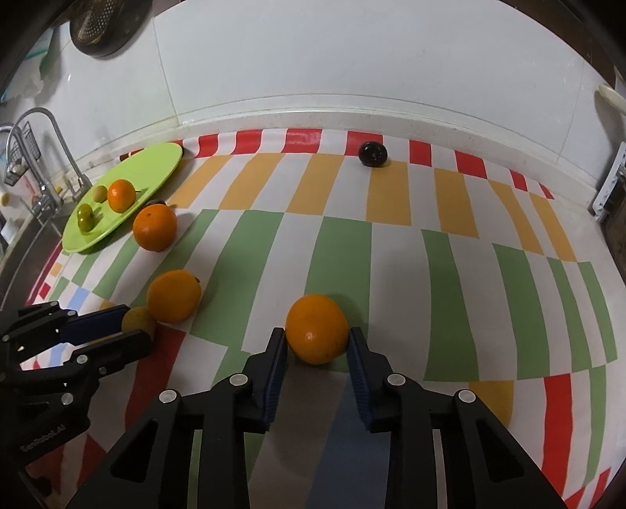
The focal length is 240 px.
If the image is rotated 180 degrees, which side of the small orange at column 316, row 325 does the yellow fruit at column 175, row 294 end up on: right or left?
Right.
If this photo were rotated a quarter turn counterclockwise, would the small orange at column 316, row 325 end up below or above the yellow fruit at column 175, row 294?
Above.
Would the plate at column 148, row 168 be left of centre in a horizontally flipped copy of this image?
No.
